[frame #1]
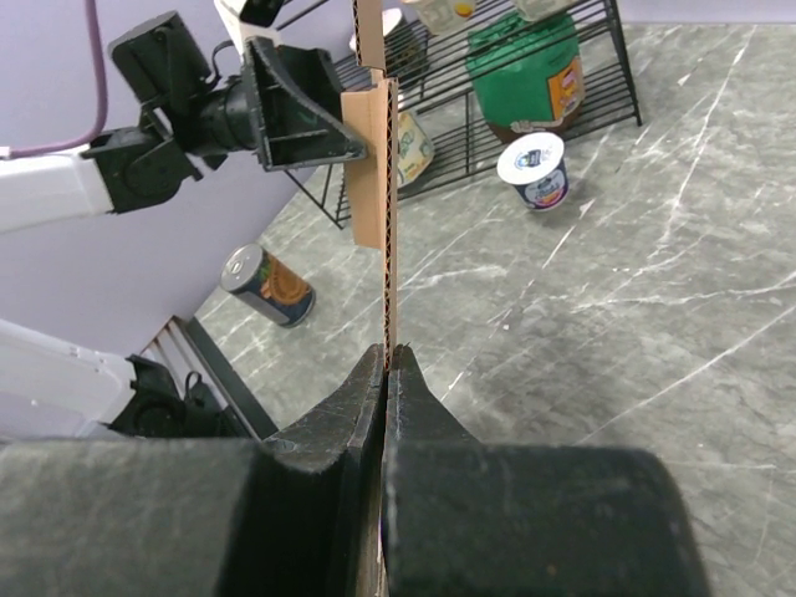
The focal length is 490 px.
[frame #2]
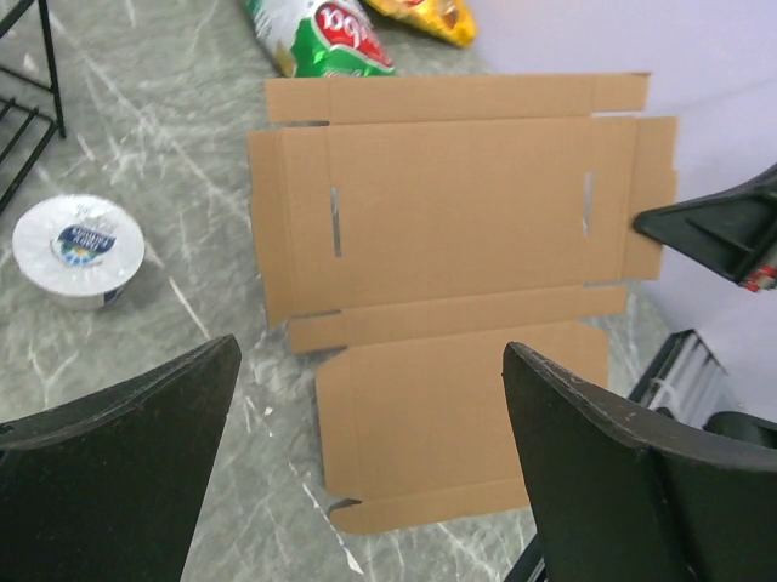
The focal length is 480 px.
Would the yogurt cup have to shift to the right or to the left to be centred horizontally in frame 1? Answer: left
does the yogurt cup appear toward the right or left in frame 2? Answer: left
